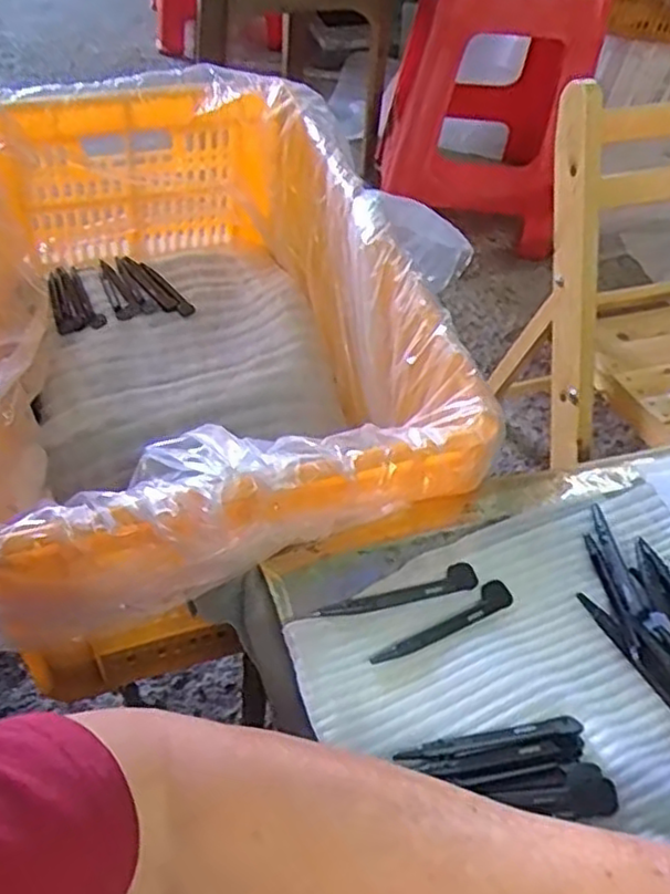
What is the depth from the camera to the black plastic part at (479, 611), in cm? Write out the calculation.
Edge pixels: (369, 658), (509, 590)
True size parallel to the image plane ≈ 9.0 cm
Size in the image = √((509 − 369)² + (658 − 590)²) = 156 px
Focal length ≈ 740 px
Depth = focal length × true size / size in the image = 740 × 9.0 / 156 = 42.7 cm
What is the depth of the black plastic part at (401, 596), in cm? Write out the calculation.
Edge pixels: (311, 613), (477, 575)
True size parallel to the image plane ≈ 10.0 cm
Size in the image = √((477 − 311)² + (613 − 575)²) = 170 px
Depth = focal length × true size / size in the image = 740 × 10.0 / 170 = 43.5 cm
